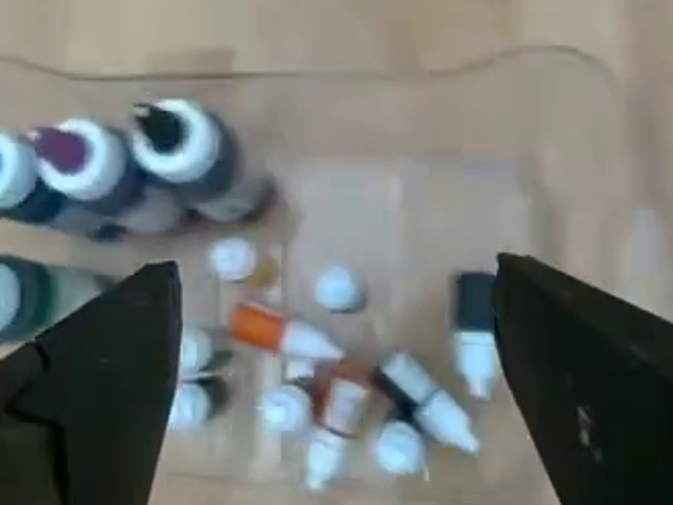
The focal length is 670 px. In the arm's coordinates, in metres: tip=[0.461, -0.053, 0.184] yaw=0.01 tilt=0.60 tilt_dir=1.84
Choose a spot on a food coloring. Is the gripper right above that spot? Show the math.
Food coloring: pixel (76, 159)
Where the gripper would land: (369, 299)
Offset right in the image ≈ -0.100 m
Offset up in the image ≈ 0.048 m
Image right, in the arm's axes = (cos(yaw), sin(yaw)) = (cos(0.01), sin(0.01)) = (1.000, 0.010)
Image up, in the arm's axes = (-sin(yaw), cos(yaw)) = (-0.010, 1.000)
Move = offset right * image right + offset up * image up = -0.100 * (1.000, 0.010) + 0.048 * (-0.010, 1.000) = (-0.100, 0.047) m
Goal = tip + move = (0.461, -0.053) + (-0.100, 0.047) = (0.361, -0.006) m
Length of the move = sqrt((-0.100)^2 + 0.047^2) = 0.110 m
Lined up (within 0.02 m)? 0.110 >= 0.02, so no
